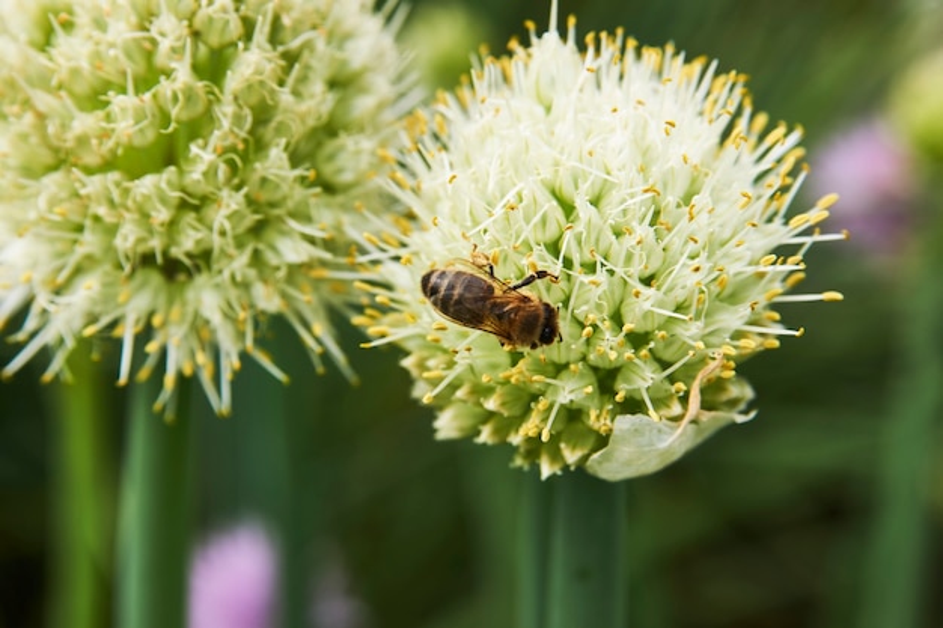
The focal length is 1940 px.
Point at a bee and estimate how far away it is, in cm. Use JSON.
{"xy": [493, 303], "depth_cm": 17.0}
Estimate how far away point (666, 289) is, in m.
0.17
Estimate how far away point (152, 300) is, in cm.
18.9
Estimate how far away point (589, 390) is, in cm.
16.9
